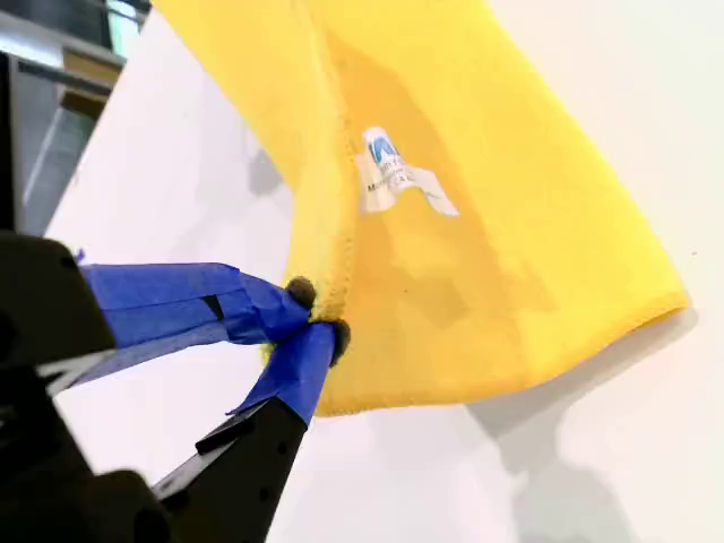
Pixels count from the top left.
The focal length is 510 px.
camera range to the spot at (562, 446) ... 0.22 meters
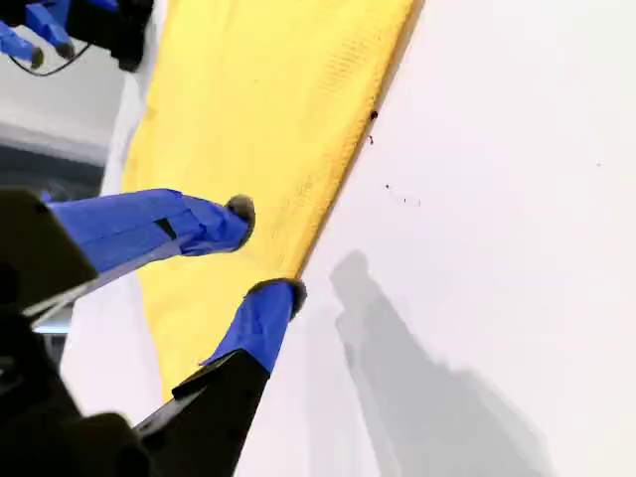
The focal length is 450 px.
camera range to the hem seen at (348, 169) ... 0.18 meters
